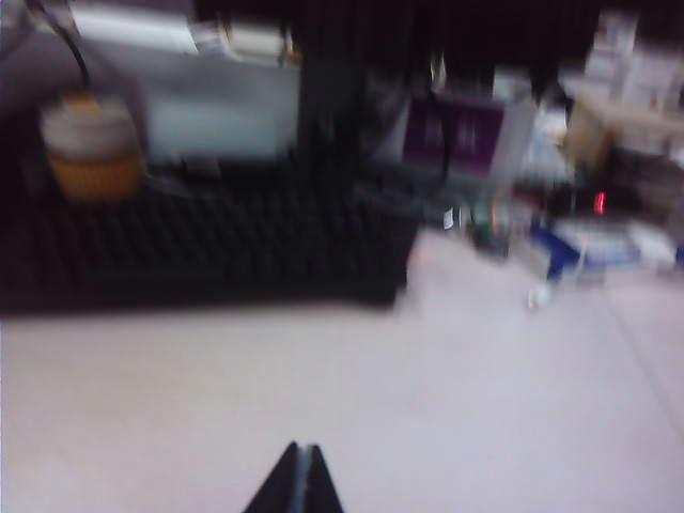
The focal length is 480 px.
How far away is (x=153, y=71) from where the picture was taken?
59.9 centimetres

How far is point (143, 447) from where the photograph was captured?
1.011ft

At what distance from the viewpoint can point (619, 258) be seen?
56.0cm

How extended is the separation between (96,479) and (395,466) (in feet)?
0.597

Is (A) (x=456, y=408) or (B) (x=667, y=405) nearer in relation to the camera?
(A) (x=456, y=408)

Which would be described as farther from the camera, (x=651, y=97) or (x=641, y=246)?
(x=651, y=97)

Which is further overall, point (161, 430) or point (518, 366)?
point (518, 366)

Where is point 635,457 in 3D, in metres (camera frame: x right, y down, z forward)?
(0.202, 0.143, 0.347)

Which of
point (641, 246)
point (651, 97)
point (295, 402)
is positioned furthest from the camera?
point (651, 97)

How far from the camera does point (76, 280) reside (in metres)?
0.388

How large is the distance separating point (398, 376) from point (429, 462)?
0.077m

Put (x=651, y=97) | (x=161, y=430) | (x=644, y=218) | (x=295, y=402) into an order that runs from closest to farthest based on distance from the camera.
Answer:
(x=161, y=430)
(x=295, y=402)
(x=644, y=218)
(x=651, y=97)

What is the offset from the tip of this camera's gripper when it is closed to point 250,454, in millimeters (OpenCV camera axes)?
(-55, 88, 217)

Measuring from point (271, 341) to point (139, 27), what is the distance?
1.557ft

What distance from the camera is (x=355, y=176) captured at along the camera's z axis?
1.915 ft

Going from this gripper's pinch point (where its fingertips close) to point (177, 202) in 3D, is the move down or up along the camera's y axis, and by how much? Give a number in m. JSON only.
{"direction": "up", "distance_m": 0.093}

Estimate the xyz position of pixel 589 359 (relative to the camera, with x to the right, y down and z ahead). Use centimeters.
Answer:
(21.2, 9.1, 43.4)

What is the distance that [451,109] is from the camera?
0.567m

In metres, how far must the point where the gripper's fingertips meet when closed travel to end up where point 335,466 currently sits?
0.238

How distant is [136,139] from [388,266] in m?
0.294

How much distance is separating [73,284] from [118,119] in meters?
0.183

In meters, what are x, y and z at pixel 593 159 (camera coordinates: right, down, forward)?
(0.327, -0.132, 0.657)

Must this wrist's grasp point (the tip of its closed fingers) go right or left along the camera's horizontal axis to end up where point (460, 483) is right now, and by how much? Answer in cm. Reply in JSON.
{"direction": "right", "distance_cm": 7.9}

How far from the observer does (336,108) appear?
0.524 metres

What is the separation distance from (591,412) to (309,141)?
38.2cm

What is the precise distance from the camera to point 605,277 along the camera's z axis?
552 millimetres

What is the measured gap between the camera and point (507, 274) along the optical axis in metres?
0.546
